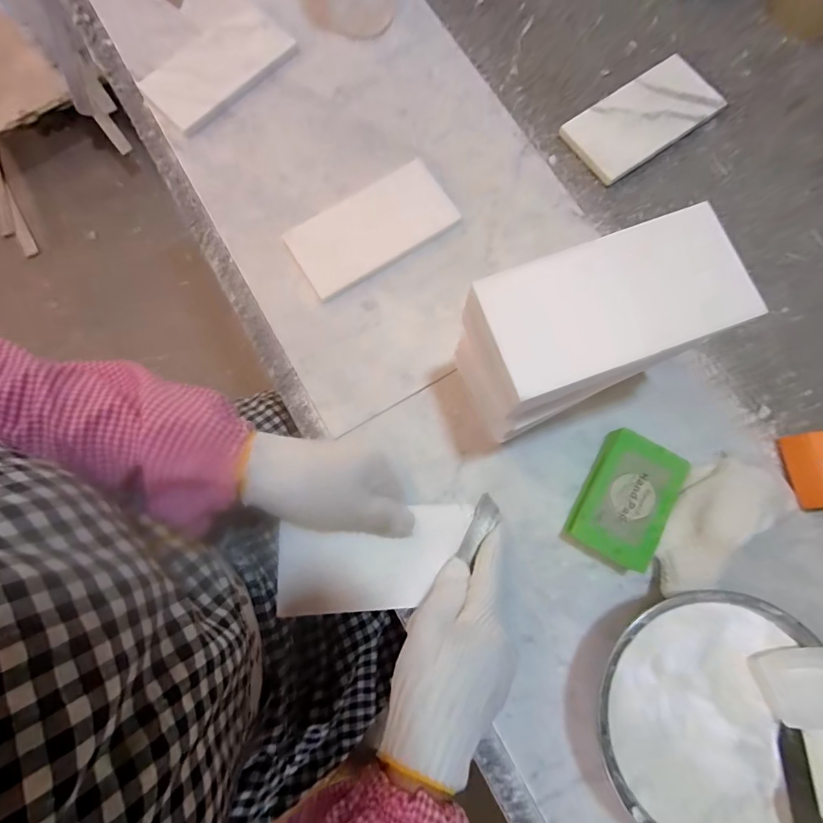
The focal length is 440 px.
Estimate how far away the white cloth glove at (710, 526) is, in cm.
34.0
